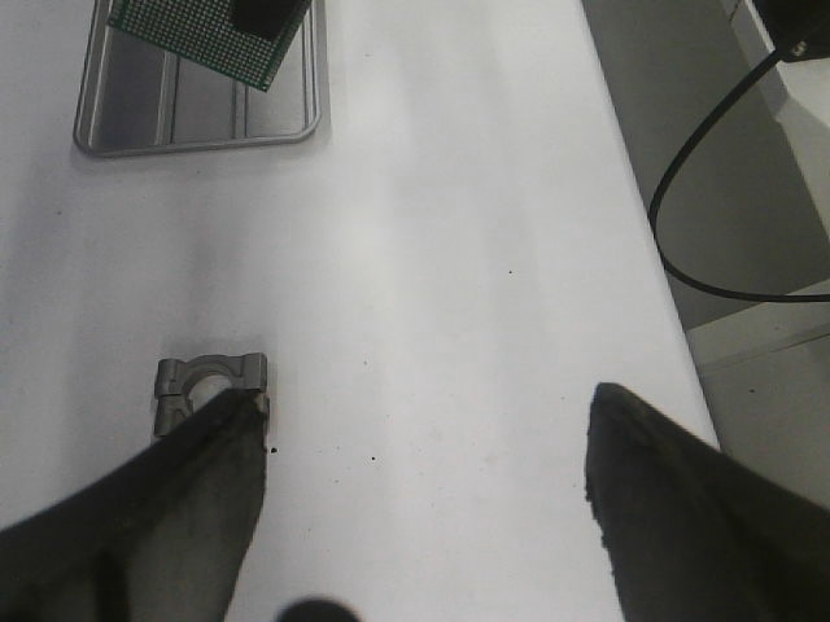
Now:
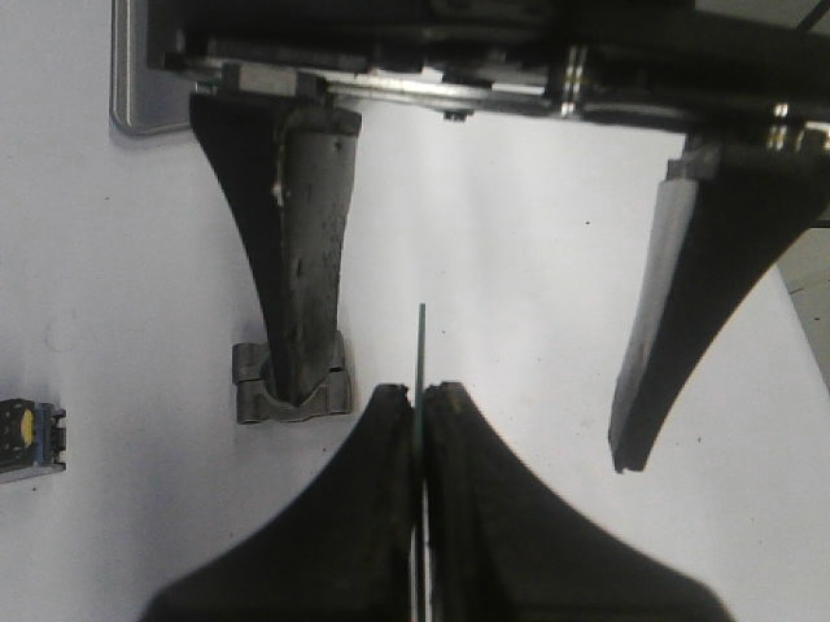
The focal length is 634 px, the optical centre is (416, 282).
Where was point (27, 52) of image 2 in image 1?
[4, 70]
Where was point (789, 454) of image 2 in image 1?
hidden
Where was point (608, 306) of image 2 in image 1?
[522, 350]
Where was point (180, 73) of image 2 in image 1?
moved
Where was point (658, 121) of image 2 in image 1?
moved
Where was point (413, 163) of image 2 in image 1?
[354, 204]
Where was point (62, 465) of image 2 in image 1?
out of view
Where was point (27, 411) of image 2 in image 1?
out of view
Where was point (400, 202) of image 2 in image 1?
[338, 238]
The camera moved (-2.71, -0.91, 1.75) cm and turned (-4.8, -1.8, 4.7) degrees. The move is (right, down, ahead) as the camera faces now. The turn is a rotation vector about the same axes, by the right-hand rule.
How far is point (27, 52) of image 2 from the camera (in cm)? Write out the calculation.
Same point in image 1: (4, 70)
Lens distortion: small
Corrected for the turn = (4, 70) rotated by (4.8, 1.8, -4.7) degrees = (2, 49)
Parallax in x = 2 − 27 = -25 px
Pixels from centre = 2 − 416 = -414 px
Depth = (focal length × move right − pixels from centre × move ahead) / parallax = (634 × (-2.71) − (-414) × 1.75) / (-25) = (-1718.14 − (-724.5)) / (-25) = -993.64 / (-25) = 39.7 cm
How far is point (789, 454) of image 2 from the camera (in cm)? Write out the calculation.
Same point in image 1: hidden, so can't triangulate
Depth by eye ≈ 28.1 cm
